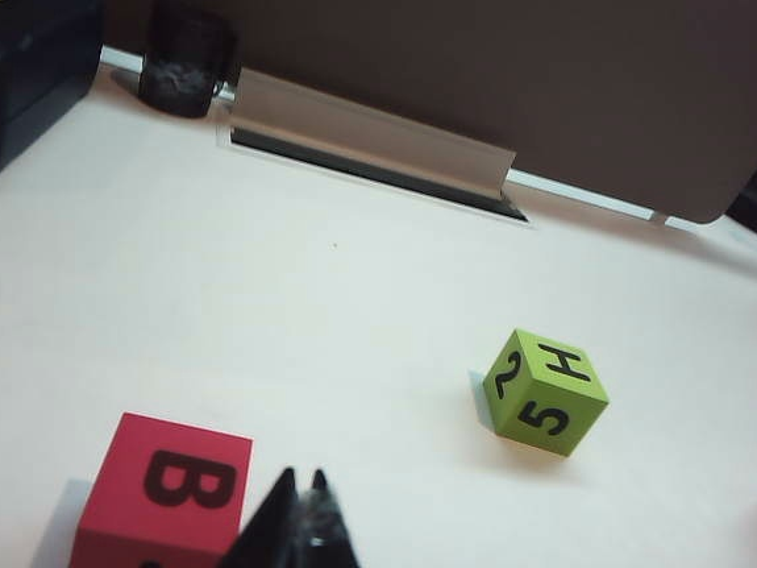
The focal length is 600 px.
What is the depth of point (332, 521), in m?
0.083
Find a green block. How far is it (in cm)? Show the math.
Location: (547, 396)
Edge pixels: (487, 375), (601, 411)
Size in pixels = sqrt((601 - 487)^2 + (411 - 375)^2) = 120 px
Real size ≈ 7.4 cm
Depth = focal length * real size / size in pixels = 600 * 7.4 / 120 = 37.0 cm
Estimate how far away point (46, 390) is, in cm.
28.5
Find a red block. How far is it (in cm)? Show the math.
Location: (166, 501)
Edge pixels: (92, 488), (239, 519)
Size in pixels = sqrt((239 - 92)^2 + (519 - 488)^2) = 150 px
Real size ≈ 4.9 cm
Depth = focal length * real size / size in pixels = 600 * 4.9 / 150 = 19.6 cm
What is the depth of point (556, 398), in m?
0.358
